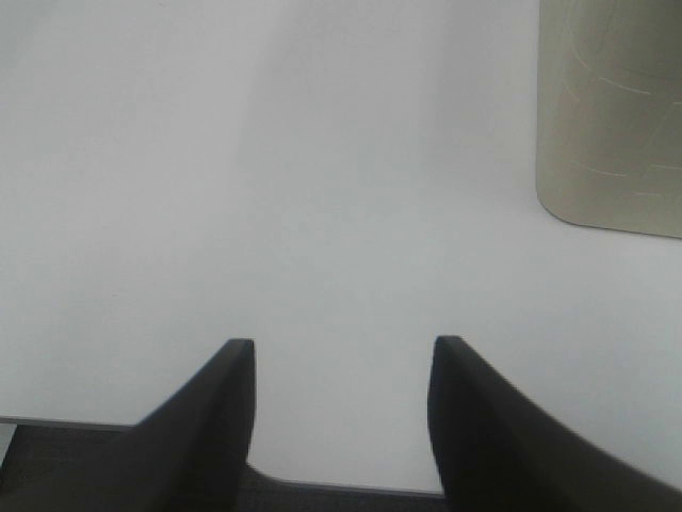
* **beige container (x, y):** column 613, row 107
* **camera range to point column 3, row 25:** 53.8 centimetres.
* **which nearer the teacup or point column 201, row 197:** Not in view.
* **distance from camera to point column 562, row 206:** 37.0 centimetres.
